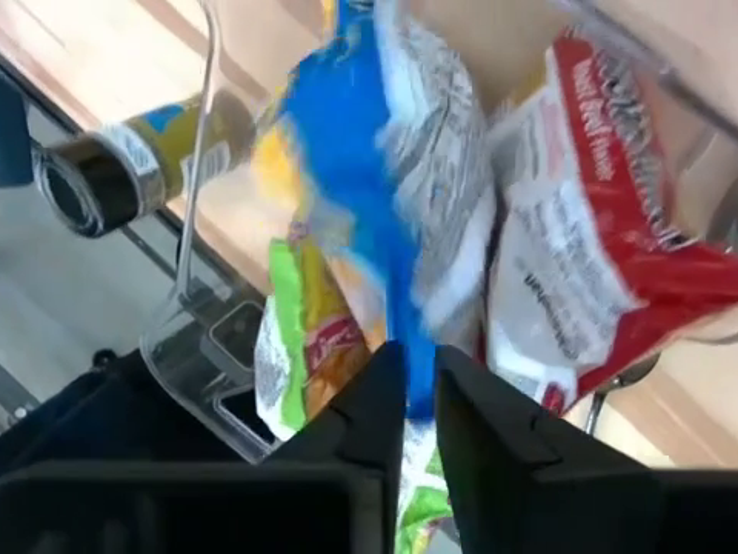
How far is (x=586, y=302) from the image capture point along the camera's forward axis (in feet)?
0.364

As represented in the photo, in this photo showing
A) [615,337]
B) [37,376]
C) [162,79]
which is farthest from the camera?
[37,376]

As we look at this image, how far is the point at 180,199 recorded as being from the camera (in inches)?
14.06

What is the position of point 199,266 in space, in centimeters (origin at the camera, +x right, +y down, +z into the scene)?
(-12.9, -0.8, 38.0)

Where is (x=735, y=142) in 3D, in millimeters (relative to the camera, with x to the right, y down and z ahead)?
(131, -48, 176)

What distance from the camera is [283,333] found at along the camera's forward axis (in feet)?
0.590

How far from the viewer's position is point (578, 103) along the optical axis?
0.449 feet

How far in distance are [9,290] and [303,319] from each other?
340.3 centimetres

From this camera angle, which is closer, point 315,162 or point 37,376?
point 315,162

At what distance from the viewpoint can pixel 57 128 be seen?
0.391 metres

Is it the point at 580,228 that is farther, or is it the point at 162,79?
the point at 162,79

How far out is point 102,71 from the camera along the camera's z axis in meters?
0.328

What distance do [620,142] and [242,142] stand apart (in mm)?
217

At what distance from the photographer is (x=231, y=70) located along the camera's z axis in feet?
0.899

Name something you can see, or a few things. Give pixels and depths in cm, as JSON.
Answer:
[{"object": "red ramen packet", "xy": [605, 262], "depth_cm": 10.8}]

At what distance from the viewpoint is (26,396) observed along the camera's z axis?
3279mm

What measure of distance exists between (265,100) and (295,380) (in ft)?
0.545

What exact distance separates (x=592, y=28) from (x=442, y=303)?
0.128 meters
